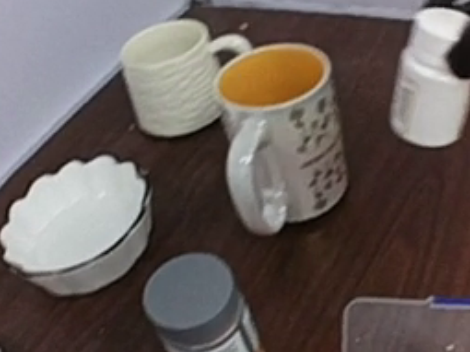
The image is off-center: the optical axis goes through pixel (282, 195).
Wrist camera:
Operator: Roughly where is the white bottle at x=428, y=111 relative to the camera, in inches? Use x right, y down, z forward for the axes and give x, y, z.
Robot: (2.4, -1.4, 10.3)
